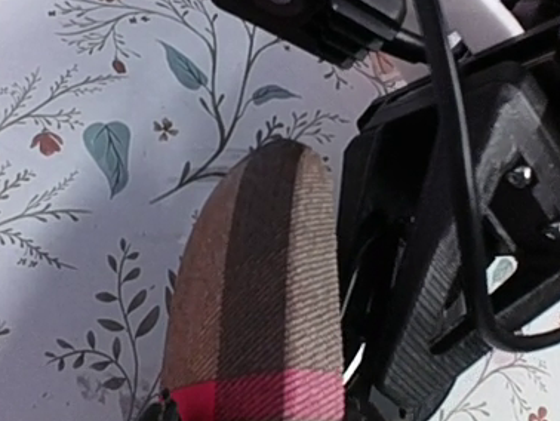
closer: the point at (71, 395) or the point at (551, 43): The point at (551, 43).
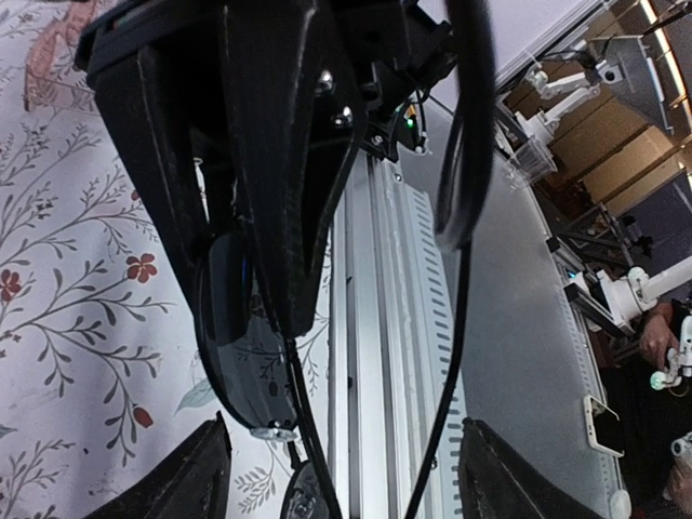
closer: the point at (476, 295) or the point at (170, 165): The point at (170, 165).
